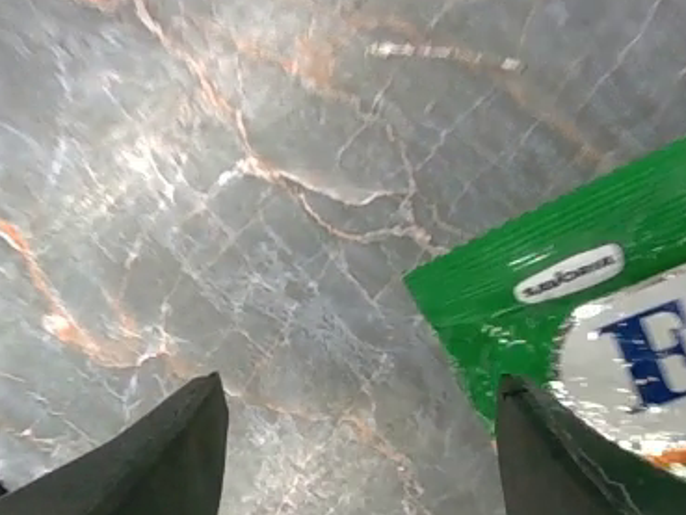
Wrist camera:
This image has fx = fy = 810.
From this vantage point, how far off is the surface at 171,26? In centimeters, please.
19 cm.

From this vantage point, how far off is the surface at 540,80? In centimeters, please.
18 cm.

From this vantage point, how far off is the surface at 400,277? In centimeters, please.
19 cm.

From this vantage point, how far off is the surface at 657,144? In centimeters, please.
17 cm.

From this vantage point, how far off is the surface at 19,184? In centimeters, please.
20 cm.

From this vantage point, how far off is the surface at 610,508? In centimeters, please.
8 cm.

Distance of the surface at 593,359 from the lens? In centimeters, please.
17 cm.

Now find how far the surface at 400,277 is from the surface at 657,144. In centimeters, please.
6 cm.

